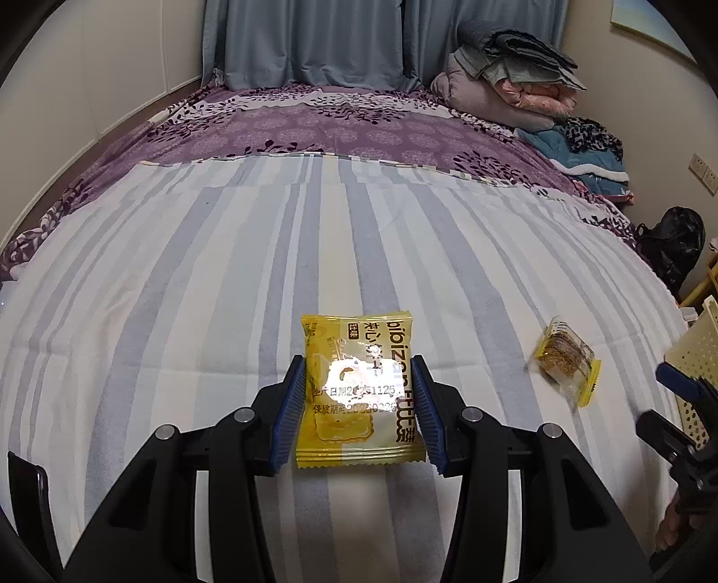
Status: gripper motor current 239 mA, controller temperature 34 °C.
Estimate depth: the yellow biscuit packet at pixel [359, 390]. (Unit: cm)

10.9cm

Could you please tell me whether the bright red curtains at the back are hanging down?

The curtains are hanging down, but they are blue-grey rather than bright red.

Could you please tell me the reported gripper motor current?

The reported gripper motor current is 239 mA.

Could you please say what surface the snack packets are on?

They are on a bed covered with a striped sheet.

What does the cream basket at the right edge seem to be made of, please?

Plastic

